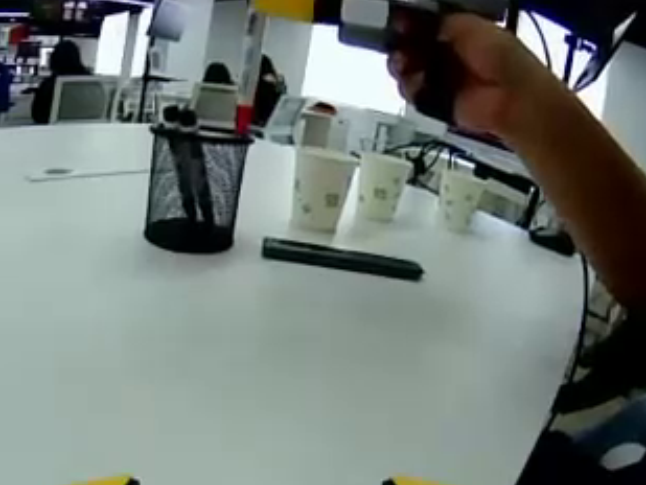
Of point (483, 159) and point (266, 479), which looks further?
point (483, 159)

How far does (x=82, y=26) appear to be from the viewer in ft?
9.283

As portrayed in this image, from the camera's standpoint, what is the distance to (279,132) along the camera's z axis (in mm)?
4067

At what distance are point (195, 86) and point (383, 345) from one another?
3.027 metres

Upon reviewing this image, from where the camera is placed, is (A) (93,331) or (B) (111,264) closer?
(A) (93,331)

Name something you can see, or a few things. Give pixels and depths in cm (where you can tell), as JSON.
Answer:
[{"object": "long black pointer", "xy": [341, 260], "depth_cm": 39.5}, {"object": "black mesh pen holder", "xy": [195, 187]}]

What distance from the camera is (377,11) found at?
0.906 ft

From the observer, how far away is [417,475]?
0.581 feet

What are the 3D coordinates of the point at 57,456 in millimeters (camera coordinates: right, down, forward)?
(-101, 82, 134)

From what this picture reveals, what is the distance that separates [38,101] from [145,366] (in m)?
2.913

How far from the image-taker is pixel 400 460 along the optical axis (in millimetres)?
185

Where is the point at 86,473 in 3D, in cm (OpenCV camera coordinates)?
(-8.7, 8.6, 13.2)

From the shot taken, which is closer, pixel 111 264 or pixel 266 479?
pixel 266 479

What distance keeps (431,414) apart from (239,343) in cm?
11.7

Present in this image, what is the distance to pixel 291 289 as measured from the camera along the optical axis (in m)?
0.335

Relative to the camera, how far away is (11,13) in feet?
15.115

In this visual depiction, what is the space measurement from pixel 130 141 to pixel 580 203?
33.11 inches

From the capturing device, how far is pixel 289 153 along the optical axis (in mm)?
1044
